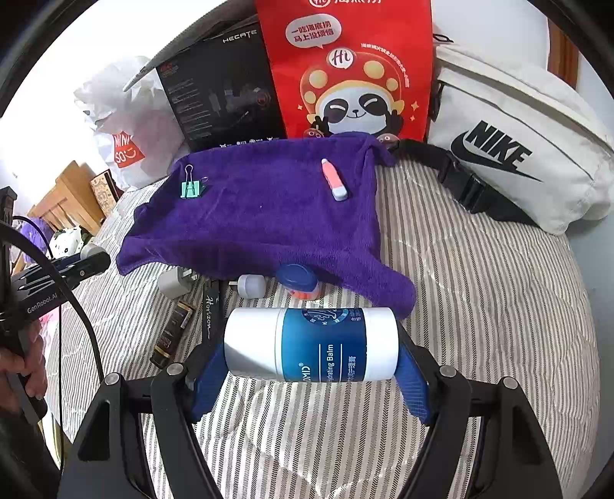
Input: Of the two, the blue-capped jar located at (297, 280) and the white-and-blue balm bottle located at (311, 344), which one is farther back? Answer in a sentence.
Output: Given the blue-capped jar located at (297, 280) and the white-and-blue balm bottle located at (311, 344), the farther one from the lens is the blue-capped jar.
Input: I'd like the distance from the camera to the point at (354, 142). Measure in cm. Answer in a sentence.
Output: From the lens, the point at (354, 142) is about 29.6 centimetres away.
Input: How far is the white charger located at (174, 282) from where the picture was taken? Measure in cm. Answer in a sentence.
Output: The depth of the white charger located at (174, 282) is 22.2 centimetres.
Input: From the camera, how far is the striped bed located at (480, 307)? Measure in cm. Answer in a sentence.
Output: The picture puts the striped bed located at (480, 307) at a depth of 18.3 centimetres.
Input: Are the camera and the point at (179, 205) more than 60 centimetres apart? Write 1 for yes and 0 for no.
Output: 0
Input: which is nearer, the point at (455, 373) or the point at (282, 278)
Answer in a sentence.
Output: Of the point at (282, 278) and the point at (455, 373), the one nearer the lens is the point at (455, 373).
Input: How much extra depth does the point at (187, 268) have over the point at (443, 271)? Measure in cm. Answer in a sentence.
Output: From the viewpoint, the point at (187, 268) is farther than the point at (443, 271) by approximately 4.5 centimetres.
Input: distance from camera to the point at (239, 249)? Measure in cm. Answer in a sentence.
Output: Measured from the camera, the point at (239, 249) is 21.5 centimetres away.
